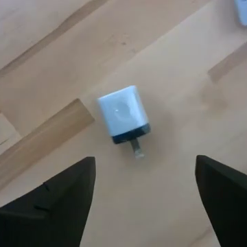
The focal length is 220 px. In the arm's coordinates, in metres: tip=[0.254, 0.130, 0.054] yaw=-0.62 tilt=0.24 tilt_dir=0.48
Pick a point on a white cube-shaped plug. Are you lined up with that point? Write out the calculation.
White cube-shaped plug: at (124, 116)
Spot straight below the gripper: (130, 137)
Error right in the picture ≈ -0.007 m
Error up in the picture ≈ 0.020 m
Picture right, in the arm's axes = (cos(yaw), sin(yaw)) = (cos(-0.62), sin(-0.62)) = (0.814, -0.581)
Picture up, in the arm's axes = (-sin(yaw), cos(yaw)) = (0.581, 0.814)
Move = error right × picture right + error up × picture up = -0.007 × (0.814, -0.581) + 0.020 × (0.581, 0.814) = (0.006, 0.020) m
Target = tip + move = (0.254, 0.130) + (0.006, 0.020) = (0.260, 0.150) m
Length of the move = √(0.006² + 0.020²) = 0.021 m
Lined up (within 0.02 m)? 0.021 ≥ 0.02, so no
